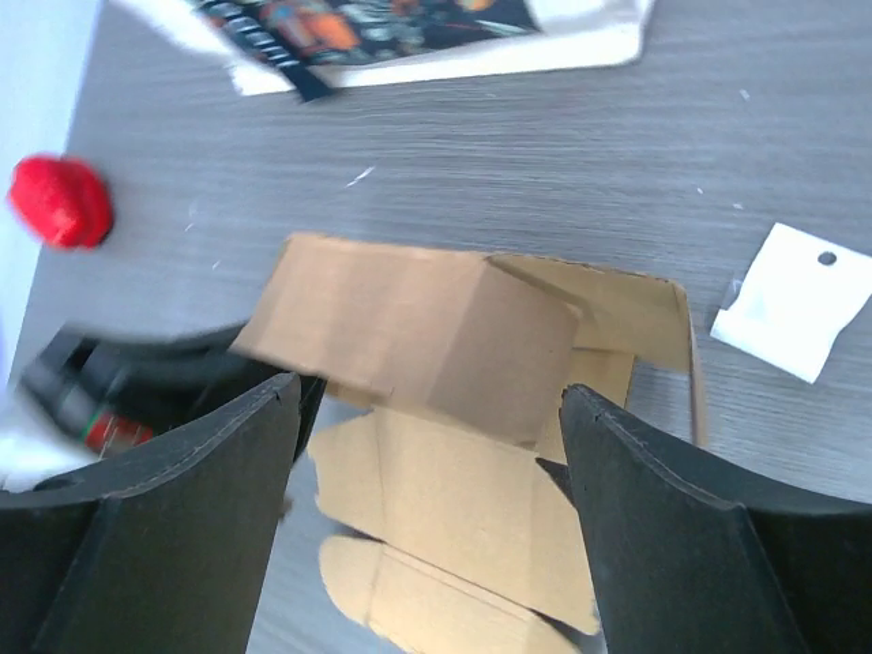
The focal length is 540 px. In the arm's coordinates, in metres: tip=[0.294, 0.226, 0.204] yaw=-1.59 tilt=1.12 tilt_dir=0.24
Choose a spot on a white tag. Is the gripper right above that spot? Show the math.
White tag: pixel (807, 285)
Going straight down, the gripper lands at: (486, 397)
Offset right in the image: about 0.117 m
Offset up in the image: about 0.060 m
Image right, in the arm's axes = (cos(yaw), sin(yaw)) = (cos(-1.59), sin(-1.59)) = (-0.019, -1.000)
Image up, in the arm's axes = (-sin(yaw), cos(yaw)) = (1.000, -0.019)
Move = offset right * image right + offset up * image up = 0.117 * (-0.019, -1.000) + 0.060 * (1.000, -0.019) = (0.058, -0.118) m
New position = tip + move = (0.294, 0.226) + (0.058, -0.118) = (0.352, 0.108) m
Length of the move = sqrt(0.058^2 + (-0.118)^2) = 0.131 m
Lined up (within 0.02 m)? 0.131 >= 0.02, so no
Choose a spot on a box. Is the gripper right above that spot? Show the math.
Box: pixel (461, 346)
Going straight down, the gripper lands at: (486, 397)
Offset right in the image: about -0.005 m
Offset up in the image: about 0.017 m
Image right, in the arm's axes = (cos(yaw), sin(yaw)) = (cos(-1.59), sin(-1.59)) = (-0.019, -1.000)
Image up, in the arm's axes = (-sin(yaw), cos(yaw)) = (1.000, -0.019)
Move = offset right * image right + offset up * image up = -0.005 * (-0.019, -1.000) + 0.017 * (1.000, -0.019) = (0.017, 0.005) m
New position = tip + move = (0.294, 0.226) + (0.017, 0.005) = (0.311, 0.231) m
Length of the move = sqrt(0.017^2 + 0.005^2) = 0.018 m
Lined up (within 0.02 m)? 0.018 < 0.02, so yes
